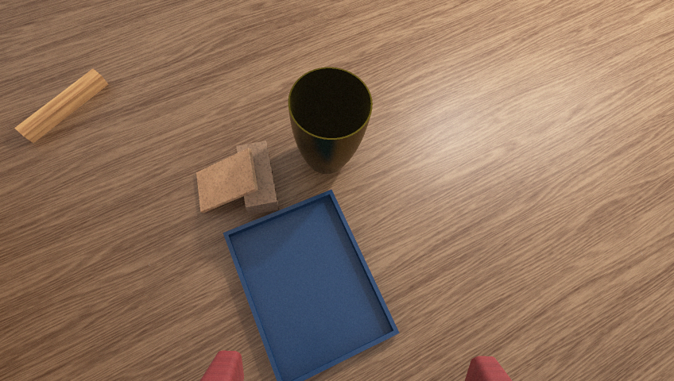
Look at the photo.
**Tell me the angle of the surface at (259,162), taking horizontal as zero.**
Around 0°.

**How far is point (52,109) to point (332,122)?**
Around 32.6 cm.

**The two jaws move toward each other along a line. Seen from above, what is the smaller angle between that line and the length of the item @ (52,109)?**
Around 52°.

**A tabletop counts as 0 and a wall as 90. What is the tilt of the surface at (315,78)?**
Around 89°.

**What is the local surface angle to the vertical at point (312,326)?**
Around 90°.

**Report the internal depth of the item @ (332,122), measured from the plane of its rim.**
Around 10.9 cm.

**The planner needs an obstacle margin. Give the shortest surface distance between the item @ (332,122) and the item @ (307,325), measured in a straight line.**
Around 2.0 cm.

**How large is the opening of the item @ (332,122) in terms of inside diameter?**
Around 7.6 cm.

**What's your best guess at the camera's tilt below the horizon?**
Around 69°.

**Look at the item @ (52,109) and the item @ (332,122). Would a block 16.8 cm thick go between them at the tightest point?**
Yes.

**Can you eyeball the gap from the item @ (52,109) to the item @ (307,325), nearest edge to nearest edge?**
Around 24.8 cm.

